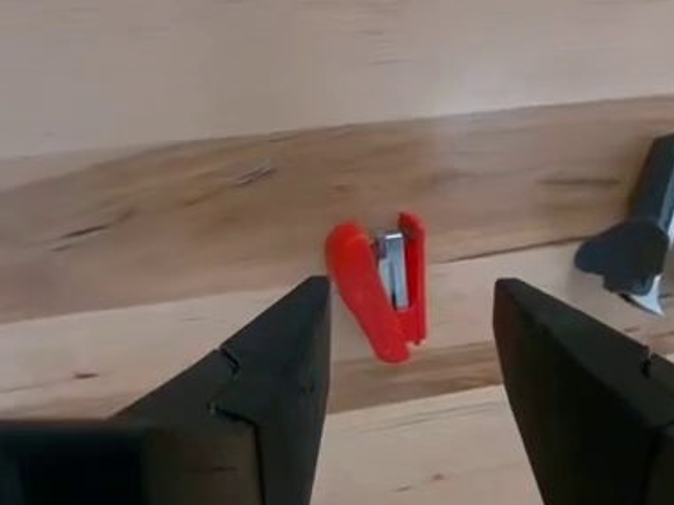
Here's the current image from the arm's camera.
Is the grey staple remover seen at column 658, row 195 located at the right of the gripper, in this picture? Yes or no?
yes
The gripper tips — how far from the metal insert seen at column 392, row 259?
51mm
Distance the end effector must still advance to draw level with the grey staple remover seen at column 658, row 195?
59mm
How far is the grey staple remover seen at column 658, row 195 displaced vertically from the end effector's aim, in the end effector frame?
up 3mm
